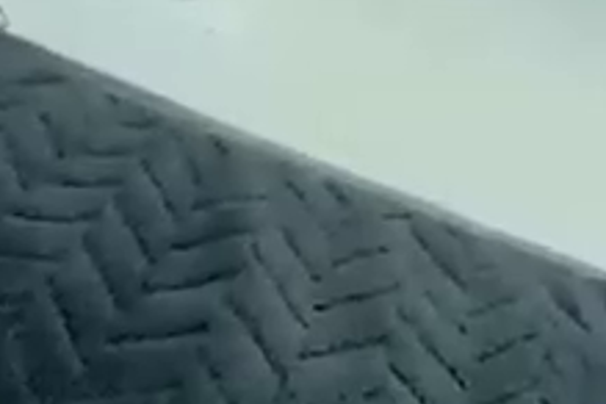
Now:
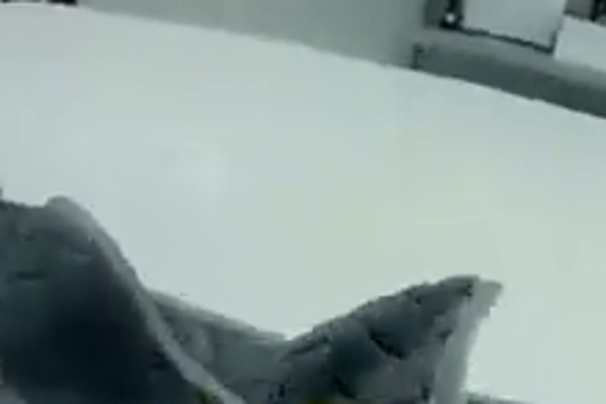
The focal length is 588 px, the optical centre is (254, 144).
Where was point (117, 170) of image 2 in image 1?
out of view
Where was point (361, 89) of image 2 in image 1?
out of view
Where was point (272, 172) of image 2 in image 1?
[298, 8]
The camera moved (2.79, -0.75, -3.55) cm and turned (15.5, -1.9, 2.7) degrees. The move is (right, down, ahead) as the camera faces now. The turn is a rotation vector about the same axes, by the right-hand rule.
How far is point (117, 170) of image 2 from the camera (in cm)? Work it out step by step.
Same point in image 1: out of view, so can't triangulate
Depth by eye ~ 40.7 cm
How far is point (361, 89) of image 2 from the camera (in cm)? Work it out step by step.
Same point in image 1: out of view, so can't triangulate
Depth by eye ~ 75.2 cm
